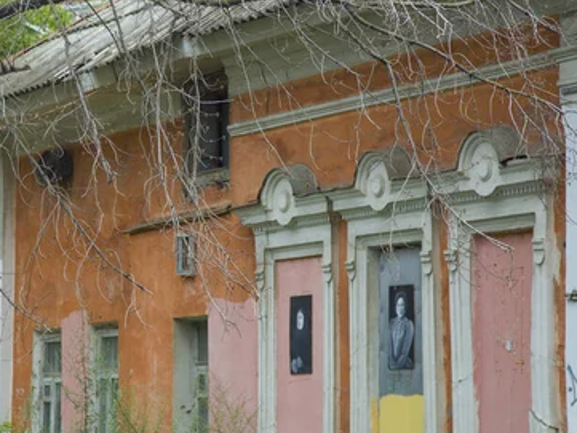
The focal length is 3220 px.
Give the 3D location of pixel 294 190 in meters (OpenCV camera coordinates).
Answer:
(0.05, -0.20, 25.50)

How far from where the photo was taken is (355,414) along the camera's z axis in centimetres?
2421

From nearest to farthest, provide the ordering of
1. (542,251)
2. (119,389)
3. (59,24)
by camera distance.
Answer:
(59,24)
(542,251)
(119,389)

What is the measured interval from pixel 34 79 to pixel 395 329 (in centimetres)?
604

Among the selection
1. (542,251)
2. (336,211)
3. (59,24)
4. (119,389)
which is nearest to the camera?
(59,24)

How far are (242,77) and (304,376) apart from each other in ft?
9.25

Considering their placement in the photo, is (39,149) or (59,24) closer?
(59,24)

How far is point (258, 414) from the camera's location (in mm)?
26132

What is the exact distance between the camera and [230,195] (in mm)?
27354

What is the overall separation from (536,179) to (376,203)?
299 centimetres

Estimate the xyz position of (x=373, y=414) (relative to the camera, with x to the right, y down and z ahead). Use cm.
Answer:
(63, 148, 2408)

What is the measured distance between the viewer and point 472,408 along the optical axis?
2209 cm

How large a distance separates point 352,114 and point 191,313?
461 cm

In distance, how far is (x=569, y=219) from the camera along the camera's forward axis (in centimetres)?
2036

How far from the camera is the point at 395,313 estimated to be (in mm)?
23911

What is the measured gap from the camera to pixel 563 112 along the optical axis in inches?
785

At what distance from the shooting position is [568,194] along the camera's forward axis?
67.1 ft

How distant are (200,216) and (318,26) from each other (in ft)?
19.8

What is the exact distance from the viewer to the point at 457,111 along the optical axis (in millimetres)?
22458

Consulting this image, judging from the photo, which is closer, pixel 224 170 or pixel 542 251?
pixel 542 251

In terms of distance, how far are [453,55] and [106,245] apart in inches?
356

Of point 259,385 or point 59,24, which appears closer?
point 59,24

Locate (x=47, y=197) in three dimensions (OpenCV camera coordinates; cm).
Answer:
(-246, -20, 3274)
